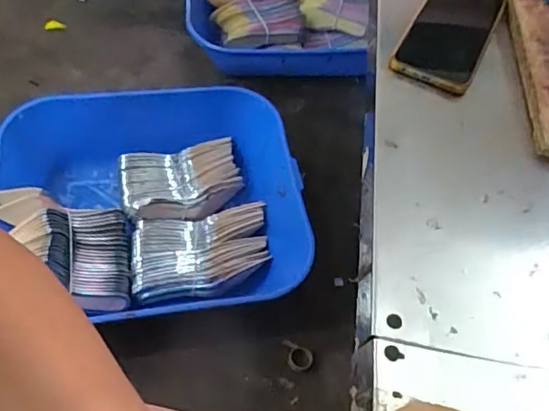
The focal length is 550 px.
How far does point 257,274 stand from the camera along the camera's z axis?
1101 millimetres

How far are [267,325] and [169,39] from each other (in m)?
0.880

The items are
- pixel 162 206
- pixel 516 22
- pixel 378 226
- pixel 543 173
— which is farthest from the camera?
pixel 162 206

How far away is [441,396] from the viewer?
353mm

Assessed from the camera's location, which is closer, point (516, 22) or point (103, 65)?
point (516, 22)

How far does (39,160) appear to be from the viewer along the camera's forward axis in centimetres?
117.2

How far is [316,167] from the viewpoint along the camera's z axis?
4.727ft

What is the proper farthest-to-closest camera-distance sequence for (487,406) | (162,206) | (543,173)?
1. (162,206)
2. (543,173)
3. (487,406)

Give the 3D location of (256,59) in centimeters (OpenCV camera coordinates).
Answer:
(-4.7, -35.7, 131.8)

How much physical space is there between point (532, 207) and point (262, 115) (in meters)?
0.855

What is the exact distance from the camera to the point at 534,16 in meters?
0.555

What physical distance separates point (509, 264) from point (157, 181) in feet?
2.980

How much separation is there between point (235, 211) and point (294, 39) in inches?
23.35

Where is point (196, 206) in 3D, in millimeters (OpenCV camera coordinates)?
(-168, 0, 1151)

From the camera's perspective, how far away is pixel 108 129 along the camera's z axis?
4.011 feet

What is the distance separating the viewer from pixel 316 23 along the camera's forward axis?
1.503 metres

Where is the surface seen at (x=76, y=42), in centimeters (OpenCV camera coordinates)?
(-57.2, -47.0, 152.6)

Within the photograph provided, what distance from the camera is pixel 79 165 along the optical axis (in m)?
1.215

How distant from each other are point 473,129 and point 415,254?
14.4 centimetres

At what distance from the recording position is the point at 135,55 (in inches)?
60.67

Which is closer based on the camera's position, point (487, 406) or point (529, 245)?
point (487, 406)

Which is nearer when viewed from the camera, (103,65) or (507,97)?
(507,97)

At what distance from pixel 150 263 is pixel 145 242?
56 mm
